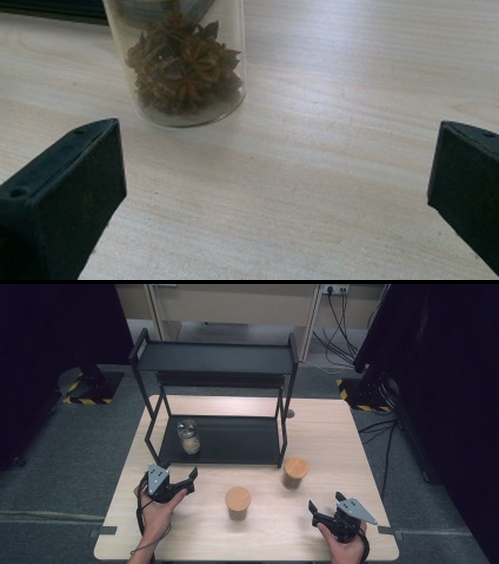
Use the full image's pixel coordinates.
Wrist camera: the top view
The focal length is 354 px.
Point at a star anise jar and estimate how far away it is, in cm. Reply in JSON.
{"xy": [175, 26], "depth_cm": 14.8}
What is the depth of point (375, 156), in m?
0.164
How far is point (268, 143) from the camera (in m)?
0.173
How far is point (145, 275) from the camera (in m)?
0.126
